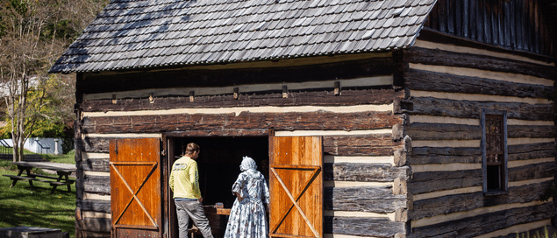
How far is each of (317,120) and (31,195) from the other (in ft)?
32.4

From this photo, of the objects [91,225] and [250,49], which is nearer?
[250,49]

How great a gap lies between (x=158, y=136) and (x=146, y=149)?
36cm

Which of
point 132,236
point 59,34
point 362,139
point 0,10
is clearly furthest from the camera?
point 59,34

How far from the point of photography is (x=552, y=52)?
11.9 meters

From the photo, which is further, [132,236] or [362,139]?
[132,236]

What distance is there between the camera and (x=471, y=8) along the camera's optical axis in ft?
32.3

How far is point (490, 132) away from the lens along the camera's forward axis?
10.3m

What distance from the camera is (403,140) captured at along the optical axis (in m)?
8.22

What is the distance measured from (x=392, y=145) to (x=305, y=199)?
138 centimetres

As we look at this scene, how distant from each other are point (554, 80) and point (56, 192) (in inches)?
496

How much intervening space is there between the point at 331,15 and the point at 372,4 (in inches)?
24.4

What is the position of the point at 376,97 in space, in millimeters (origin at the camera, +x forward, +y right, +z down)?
(8483, 1291, -282)

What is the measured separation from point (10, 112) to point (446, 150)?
20.4 meters

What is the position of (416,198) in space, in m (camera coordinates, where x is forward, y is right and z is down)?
(8.49, 1.81, 1.04)

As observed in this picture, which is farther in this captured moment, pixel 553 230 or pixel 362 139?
pixel 553 230

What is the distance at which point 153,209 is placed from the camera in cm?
1013

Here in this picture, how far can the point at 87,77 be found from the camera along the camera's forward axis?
1123 centimetres

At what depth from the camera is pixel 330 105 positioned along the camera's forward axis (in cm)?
887

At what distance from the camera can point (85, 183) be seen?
1140 centimetres

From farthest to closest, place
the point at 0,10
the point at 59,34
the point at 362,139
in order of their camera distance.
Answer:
the point at 59,34, the point at 0,10, the point at 362,139

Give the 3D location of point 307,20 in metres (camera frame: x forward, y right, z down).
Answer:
(9.42, 0.42, -1.44)

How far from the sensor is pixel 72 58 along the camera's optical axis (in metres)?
11.2
